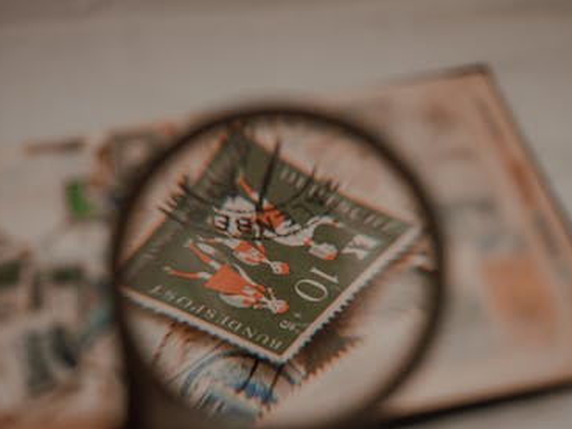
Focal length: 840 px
Q1. How far does the camera sit from the black magnifier rim (cm)? A rough figure will do.
A1. Approximately 18 centimetres.

Q2. Which is at less depth: the magnifying glass lens or the spot at 0,162?
A2. The magnifying glass lens.

Q3. Find the depth of the spot at 272,243. (in cm) A rough figure will do.
A3. Approximately 22 centimetres.

Q4. Camera distance of the spot at 67,252 (cm)? A rough figure will do.
A4. Approximately 26 centimetres.

Q5. please estimate depth for the spot at 80,218
(in cm) A rough figure will do.
A5. Approximately 27 centimetres.

Q6. how far between the magnifying glass lens near 279,269 and the black magnifier rim near 390,162
(in cm) A rough figure will do.
A6. Approximately 6 centimetres.

